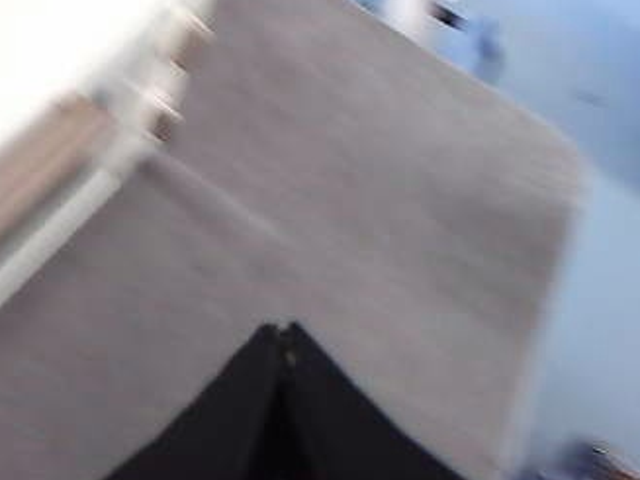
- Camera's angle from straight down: 40 degrees
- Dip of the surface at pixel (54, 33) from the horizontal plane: 2 degrees
